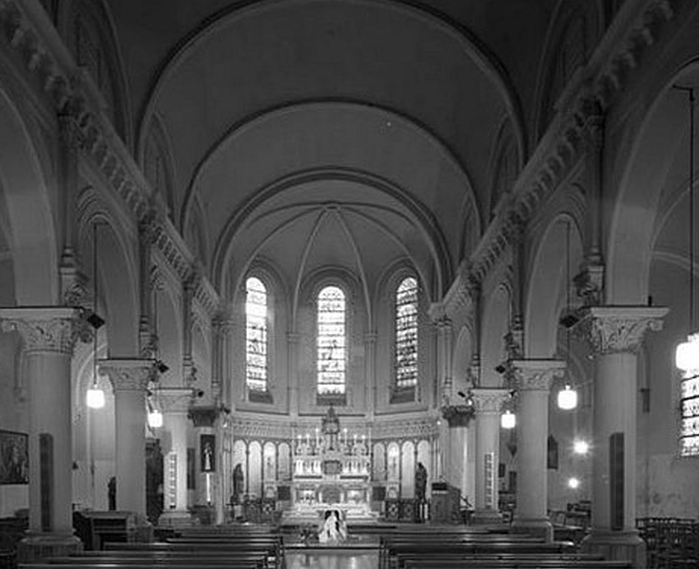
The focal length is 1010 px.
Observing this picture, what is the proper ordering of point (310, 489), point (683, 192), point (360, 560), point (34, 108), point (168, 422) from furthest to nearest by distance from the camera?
1. point (310, 489)
2. point (168, 422)
3. point (360, 560)
4. point (683, 192)
5. point (34, 108)

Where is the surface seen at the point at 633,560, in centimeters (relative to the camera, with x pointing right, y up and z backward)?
(422, -411, -1508)

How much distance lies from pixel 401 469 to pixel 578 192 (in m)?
27.0

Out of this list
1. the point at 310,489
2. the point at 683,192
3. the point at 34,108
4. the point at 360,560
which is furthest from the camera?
the point at 310,489

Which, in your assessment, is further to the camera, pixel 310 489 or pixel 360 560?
pixel 310 489

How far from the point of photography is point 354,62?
1054 inches

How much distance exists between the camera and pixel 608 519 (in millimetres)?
15308

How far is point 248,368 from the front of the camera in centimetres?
4408

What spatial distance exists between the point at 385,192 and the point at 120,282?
1499 cm

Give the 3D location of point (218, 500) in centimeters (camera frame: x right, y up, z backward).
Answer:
(-463, -762, -3564)

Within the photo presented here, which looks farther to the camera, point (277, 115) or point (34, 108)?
point (277, 115)

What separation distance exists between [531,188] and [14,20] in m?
11.0

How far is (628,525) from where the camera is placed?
49.8 ft

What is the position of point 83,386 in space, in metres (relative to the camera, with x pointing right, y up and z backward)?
(-9.44, -3.63, -35.85)

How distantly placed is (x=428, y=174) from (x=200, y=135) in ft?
26.9

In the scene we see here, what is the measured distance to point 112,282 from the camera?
845 inches

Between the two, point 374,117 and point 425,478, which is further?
point 425,478

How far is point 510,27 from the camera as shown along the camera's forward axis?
21910mm

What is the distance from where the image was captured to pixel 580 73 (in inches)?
635

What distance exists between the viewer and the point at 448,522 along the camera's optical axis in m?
31.6

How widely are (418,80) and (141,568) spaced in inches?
702

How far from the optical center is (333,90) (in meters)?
28.4

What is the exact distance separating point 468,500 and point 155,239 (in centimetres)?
1346
